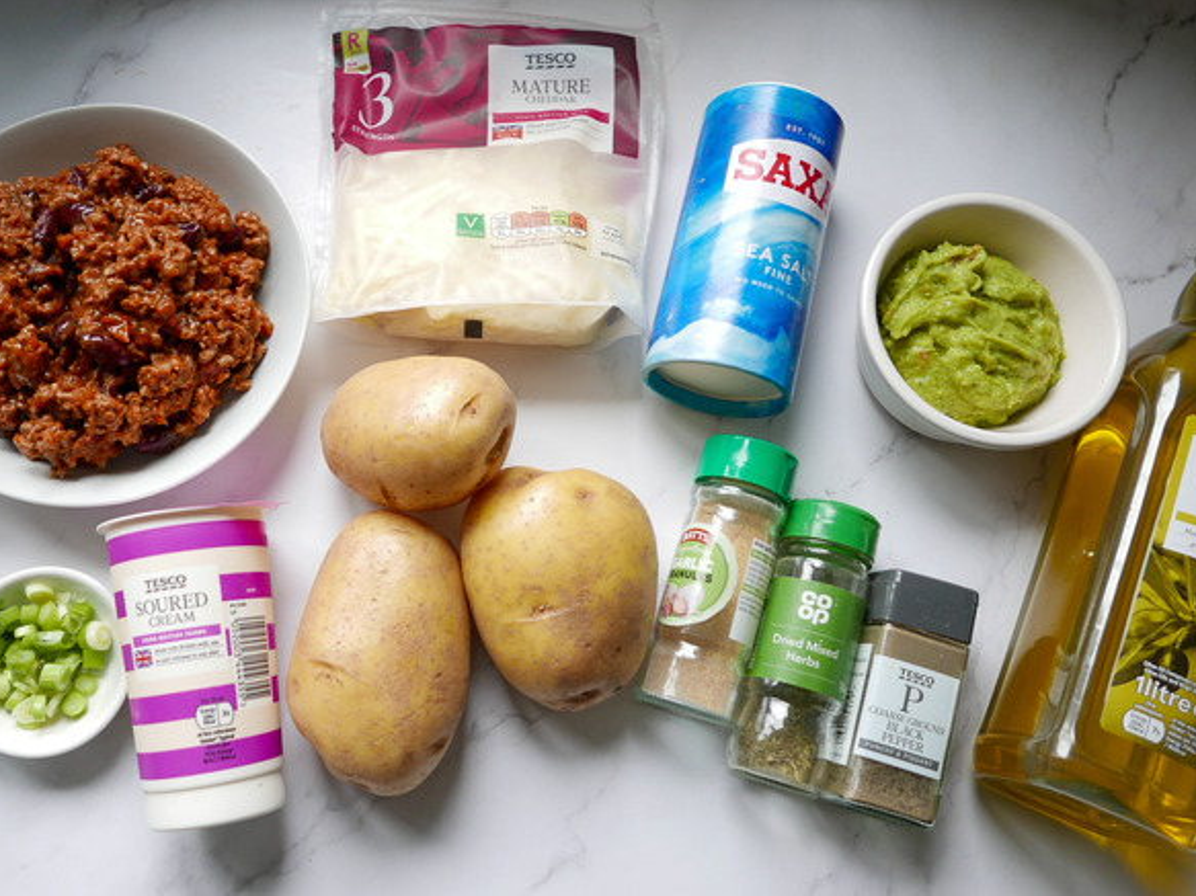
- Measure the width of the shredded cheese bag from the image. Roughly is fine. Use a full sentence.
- The shredded cheese bag measures 0.17 metres across.
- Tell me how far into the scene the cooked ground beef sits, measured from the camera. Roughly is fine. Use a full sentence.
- In camera coordinates, the cooked ground beef has a depth of 0.52 metres.
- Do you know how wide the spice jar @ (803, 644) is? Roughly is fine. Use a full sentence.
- The real-world width of the spice jar @ (803, 644) is close to 0.04 metres.
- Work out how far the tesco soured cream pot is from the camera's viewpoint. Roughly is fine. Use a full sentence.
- The distance between the lens and the tesco soured cream pot is 0.48 metres.
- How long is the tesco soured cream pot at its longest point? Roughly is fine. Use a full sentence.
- The physical length of the tesco soured cream pot comes to roughly 0.13 metres.
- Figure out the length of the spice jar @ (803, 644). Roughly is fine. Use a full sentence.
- Physically, the spice jar @ (803, 644) is about 0.13 metres in length.
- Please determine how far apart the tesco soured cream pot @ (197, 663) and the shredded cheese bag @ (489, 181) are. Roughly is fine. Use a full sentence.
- The shredded cheese bag @ (489, 181) lies at a distance from the tesco soured cream pot @ (197, 663) of about 0.27 metres.
